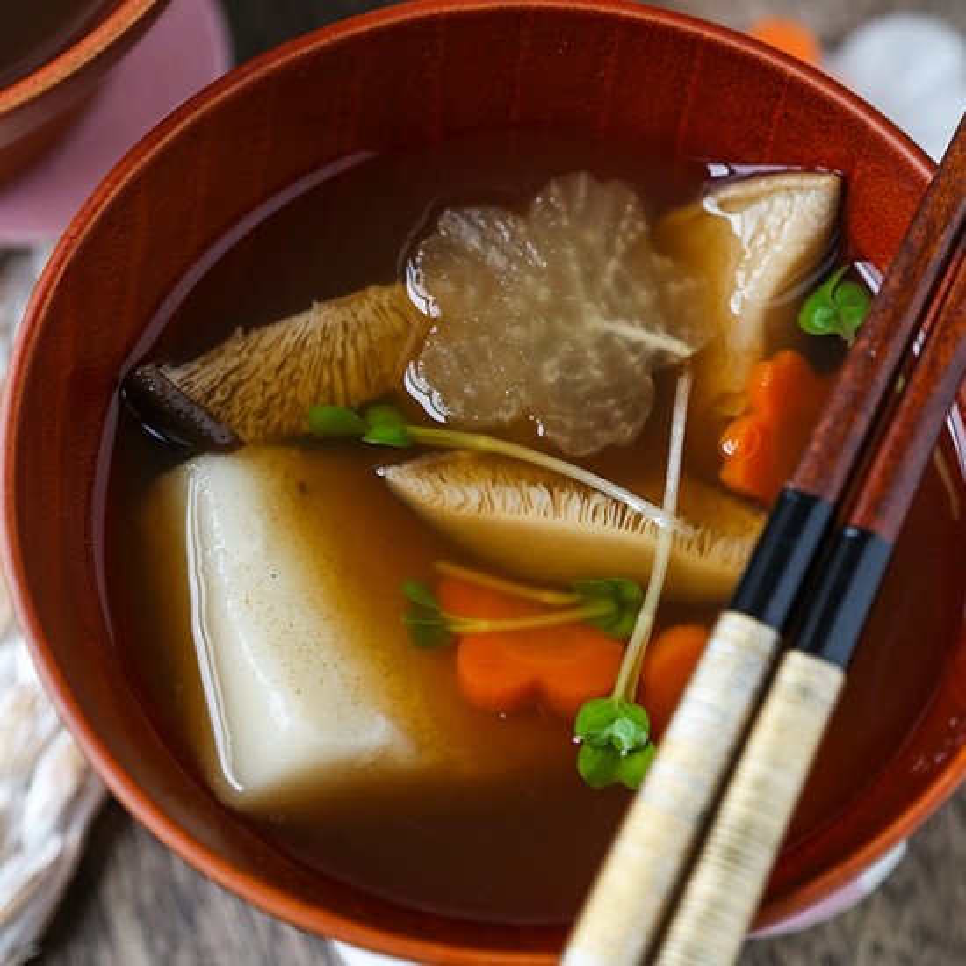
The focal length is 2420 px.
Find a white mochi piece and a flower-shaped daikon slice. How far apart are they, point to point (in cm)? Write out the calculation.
White mochi piece: pixel (276, 636), depth ~ 29.7 cm
Flower-shaped daikon slice: pixel (552, 313), depth ~ 31.1 cm
Gap in the image plane ~ 5.3 cm
Depth gap = 31.1 - 29.7 = 1.4 cm
Total distance = sqrt(gap in the image plane**2 + depth gap**2) = sqrt(5.3**2 + 1.4**2) = 5.5 cm
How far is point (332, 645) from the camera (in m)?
0.30
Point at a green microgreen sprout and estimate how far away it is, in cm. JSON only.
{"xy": [620, 712], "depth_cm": 29.2}
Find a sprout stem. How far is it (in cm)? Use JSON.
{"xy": [661, 548], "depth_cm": 30.2}
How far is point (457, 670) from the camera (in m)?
0.30
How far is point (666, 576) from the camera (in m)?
0.30
